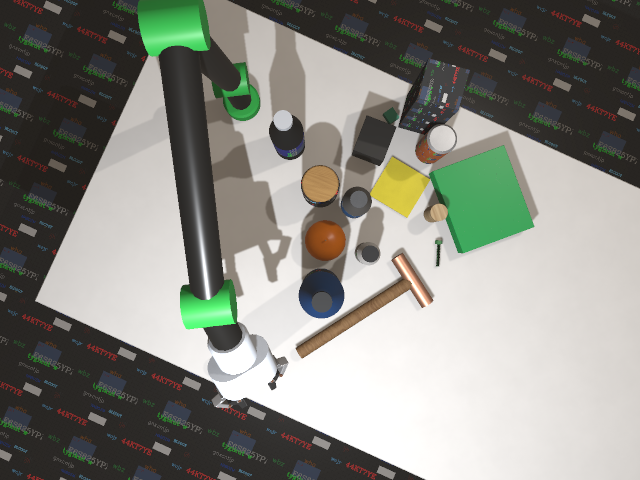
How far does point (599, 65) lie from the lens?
76.54 inches

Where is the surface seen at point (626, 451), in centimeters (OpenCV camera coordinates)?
(60.2, 41.5, 115.3)

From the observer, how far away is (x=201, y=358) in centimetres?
115.3

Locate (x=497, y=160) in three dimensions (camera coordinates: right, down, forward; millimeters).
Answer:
(337, -151, 1114)

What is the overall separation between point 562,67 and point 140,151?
1.45 metres

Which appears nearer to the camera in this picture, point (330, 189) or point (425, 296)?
point (330, 189)

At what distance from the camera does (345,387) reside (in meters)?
1.15

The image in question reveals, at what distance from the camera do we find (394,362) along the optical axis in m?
1.15

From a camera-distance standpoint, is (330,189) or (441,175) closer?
(330,189)

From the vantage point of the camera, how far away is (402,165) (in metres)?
1.15

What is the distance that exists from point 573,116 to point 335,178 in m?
1.25

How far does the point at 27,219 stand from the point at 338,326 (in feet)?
4.28

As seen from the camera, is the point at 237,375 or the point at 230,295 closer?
the point at 230,295

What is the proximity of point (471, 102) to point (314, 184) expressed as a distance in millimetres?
1099

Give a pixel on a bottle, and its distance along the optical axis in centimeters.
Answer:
[287, 135], 97.9 centimeters

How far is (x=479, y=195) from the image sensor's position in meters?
1.11

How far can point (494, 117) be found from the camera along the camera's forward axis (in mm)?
1942

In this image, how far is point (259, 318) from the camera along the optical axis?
3.787 ft
